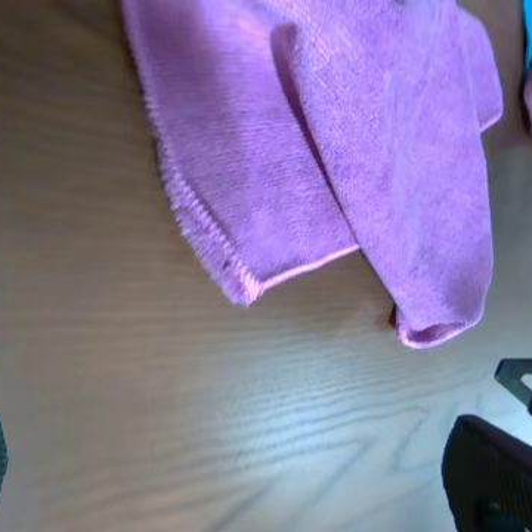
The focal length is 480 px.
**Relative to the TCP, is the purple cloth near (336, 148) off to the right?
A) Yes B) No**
A) Yes

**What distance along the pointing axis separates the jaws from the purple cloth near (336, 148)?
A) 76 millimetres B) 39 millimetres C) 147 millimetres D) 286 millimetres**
C) 147 millimetres

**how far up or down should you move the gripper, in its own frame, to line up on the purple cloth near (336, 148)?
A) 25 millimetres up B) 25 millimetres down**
A) 25 millimetres up

